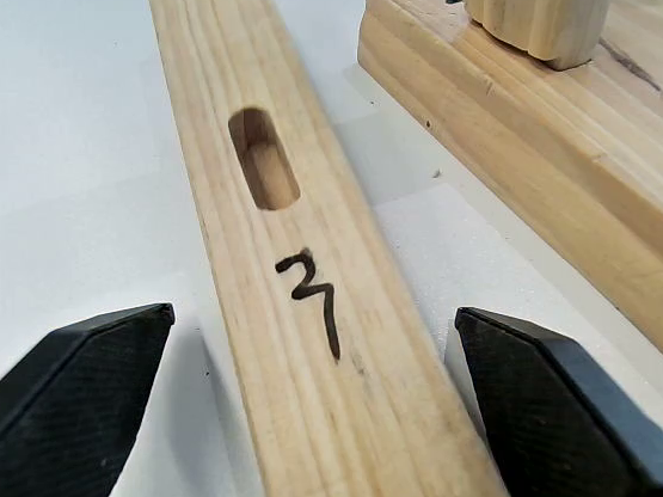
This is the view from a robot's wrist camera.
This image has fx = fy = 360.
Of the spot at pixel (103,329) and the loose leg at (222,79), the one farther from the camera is the loose leg at (222,79).
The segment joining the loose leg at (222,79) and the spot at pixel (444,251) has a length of 9 cm.
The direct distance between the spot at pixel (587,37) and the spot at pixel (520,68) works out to 2 cm.
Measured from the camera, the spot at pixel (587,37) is 11 cm away.
